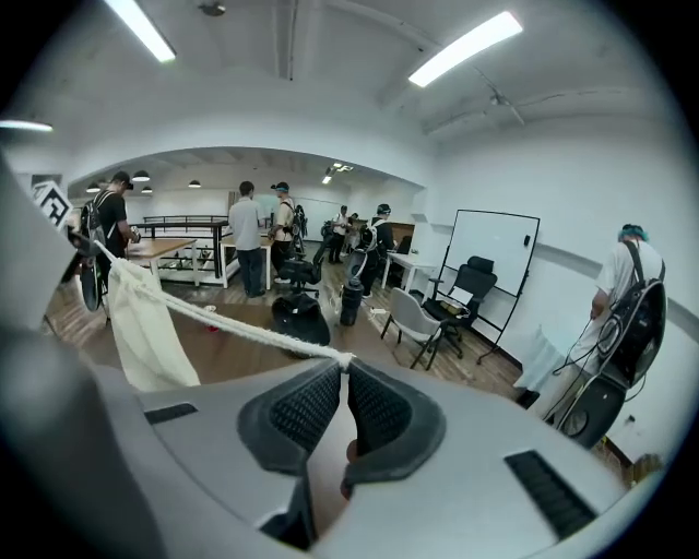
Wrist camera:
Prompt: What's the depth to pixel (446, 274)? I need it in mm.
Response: ~2478 mm.

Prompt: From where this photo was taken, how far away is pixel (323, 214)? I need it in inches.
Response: ~224.1 in.

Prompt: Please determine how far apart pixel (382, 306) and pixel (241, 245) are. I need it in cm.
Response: ~225.3 cm.

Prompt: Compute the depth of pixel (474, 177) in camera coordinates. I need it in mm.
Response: ~1911 mm.

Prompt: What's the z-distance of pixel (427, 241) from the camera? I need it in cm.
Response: ~296.7 cm.

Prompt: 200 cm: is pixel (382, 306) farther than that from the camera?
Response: Yes.

